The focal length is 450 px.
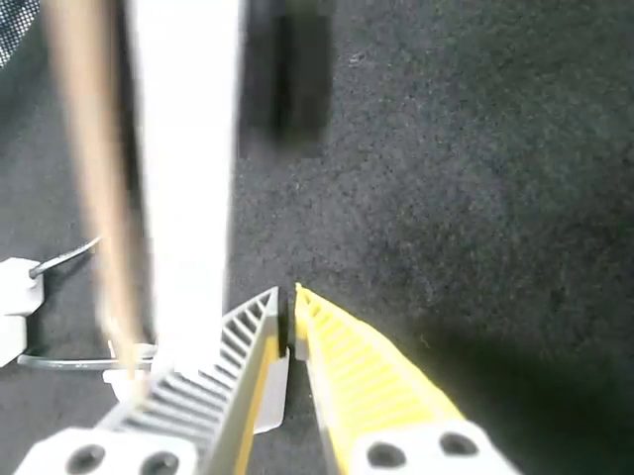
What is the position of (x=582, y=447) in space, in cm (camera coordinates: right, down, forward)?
(7.1, 5.5, 11.5)

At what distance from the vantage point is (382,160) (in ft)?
0.530

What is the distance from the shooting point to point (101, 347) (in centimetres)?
22.3

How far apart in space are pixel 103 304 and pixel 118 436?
171mm

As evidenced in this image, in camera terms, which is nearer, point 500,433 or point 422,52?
point 500,433

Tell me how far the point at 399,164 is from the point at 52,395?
21.3cm

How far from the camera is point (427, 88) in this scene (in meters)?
0.158

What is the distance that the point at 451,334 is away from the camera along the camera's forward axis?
137 millimetres

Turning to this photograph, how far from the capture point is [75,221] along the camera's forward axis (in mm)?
258

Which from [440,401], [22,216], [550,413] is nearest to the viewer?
[440,401]

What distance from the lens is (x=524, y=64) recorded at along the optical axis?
14.2cm

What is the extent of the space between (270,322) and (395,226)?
6.1 cm

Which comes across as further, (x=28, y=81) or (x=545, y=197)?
(x=28, y=81)

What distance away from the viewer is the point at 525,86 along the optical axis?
0.462 feet

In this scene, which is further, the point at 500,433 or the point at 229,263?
the point at 229,263

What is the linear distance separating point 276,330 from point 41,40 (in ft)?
1.076

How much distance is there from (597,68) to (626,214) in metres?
0.044

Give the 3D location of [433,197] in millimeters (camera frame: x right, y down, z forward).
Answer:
(42, -11, 149)

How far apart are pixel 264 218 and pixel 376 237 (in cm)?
5.1

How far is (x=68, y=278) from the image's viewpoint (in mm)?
250

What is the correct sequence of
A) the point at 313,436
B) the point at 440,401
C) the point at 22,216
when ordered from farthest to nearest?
1. the point at 22,216
2. the point at 313,436
3. the point at 440,401

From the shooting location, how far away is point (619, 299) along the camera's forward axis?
117 mm

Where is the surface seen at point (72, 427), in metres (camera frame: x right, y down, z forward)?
(-0.115, 0.097, 0.222)
